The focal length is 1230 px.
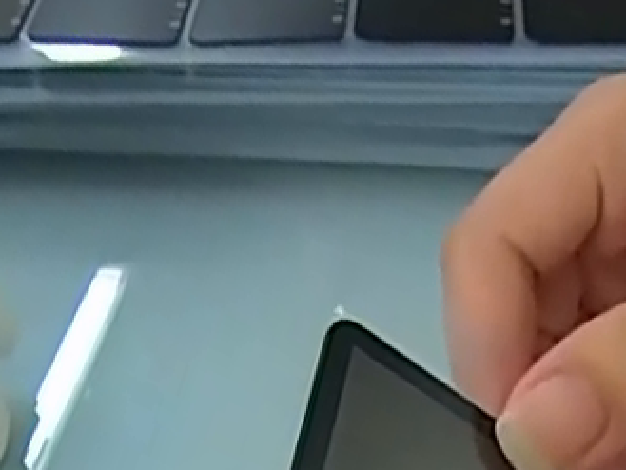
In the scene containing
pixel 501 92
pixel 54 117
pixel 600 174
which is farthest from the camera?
pixel 54 117

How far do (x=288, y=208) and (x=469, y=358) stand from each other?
196 millimetres

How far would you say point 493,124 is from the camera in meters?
0.38

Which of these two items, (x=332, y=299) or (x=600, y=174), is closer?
(x=600, y=174)

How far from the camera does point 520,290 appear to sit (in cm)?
22.0

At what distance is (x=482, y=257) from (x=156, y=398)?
0.801 ft

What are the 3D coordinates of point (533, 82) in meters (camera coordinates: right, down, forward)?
(0.066, -0.046, 0.368)

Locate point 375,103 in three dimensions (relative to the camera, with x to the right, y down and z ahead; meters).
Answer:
(0.019, -0.041, 0.380)

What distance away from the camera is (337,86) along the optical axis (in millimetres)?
378

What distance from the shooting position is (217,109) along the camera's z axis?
0.39 meters

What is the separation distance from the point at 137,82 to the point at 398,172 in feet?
0.29

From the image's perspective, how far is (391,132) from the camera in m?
0.39

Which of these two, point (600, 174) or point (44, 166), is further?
point (44, 166)

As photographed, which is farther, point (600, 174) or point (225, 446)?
point (225, 446)

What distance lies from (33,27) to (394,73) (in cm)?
11.8

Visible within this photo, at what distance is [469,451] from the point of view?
7.72 inches

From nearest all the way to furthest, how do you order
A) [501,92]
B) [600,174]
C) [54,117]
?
[600,174] < [501,92] < [54,117]

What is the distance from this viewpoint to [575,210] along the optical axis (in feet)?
0.73

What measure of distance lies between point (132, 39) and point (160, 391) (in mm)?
129

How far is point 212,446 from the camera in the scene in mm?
444

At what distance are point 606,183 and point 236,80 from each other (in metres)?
0.18

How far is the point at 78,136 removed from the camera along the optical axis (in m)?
0.41

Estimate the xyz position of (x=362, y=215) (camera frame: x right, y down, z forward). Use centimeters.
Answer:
(1.6, -0.6, 40.6)
